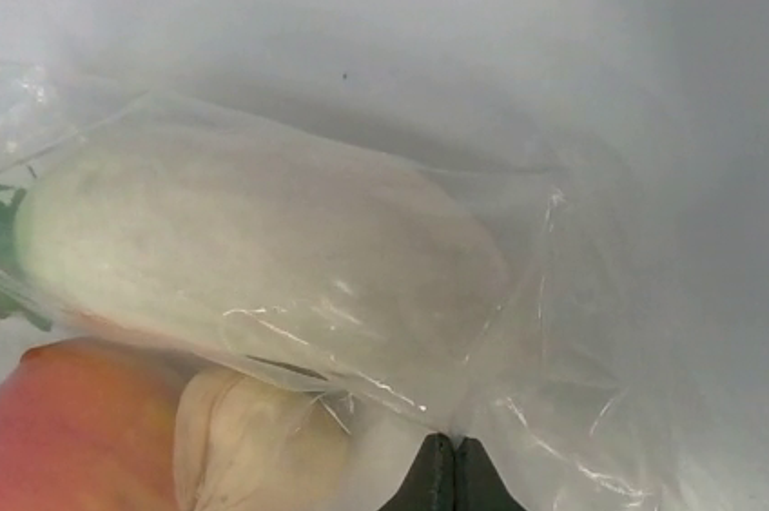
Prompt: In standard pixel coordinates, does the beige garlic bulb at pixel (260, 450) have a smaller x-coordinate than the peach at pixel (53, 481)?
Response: no

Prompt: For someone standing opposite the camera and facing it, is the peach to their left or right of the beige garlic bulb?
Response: right

